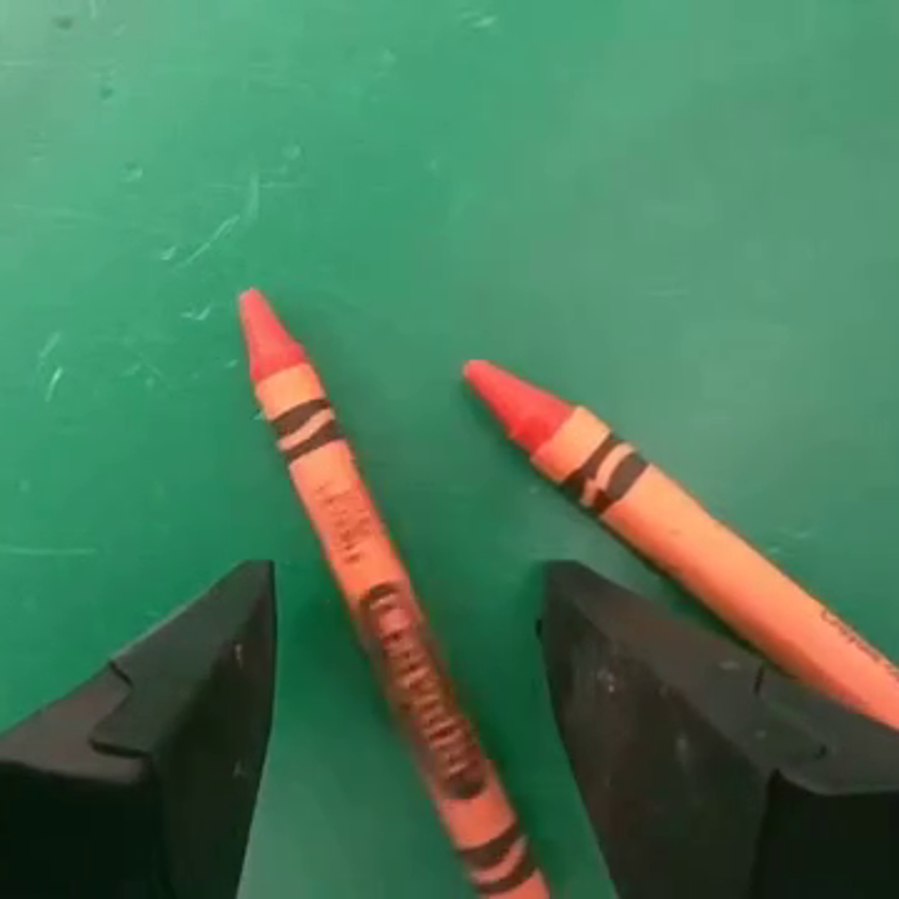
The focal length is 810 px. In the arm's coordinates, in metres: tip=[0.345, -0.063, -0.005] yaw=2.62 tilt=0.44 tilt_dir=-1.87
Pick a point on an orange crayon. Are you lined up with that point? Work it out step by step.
Orange crayon: at (370, 575)
Going straight down, the gripper lands at: (411, 597)
Gap right in the image: about -0.005 m
Gap up in the image: about 0.003 m
Image right, in the arm's axes = (cos(yaw), sin(yaw)) = (cos(2.62), sin(2.62)) = (-0.867, 0.498)
Image up, in the arm's axes = (-sin(yaw), cos(yaw)) = (-0.498, -0.867)
Move = gap right * image right + gap up * image up = -0.005 * (-0.867, 0.498) + 0.003 * (-0.498, -0.867) = (0.003, -0.005) m
Goal = tip + move = (0.345, -0.063) + (0.003, -0.005) = (0.348, -0.068) m
Length of the move = sqrt(0.003^2 + (-0.005)^2) = 0.006 m
Lined up (within 0.02 m)? 0.006 < 0.02, so yes
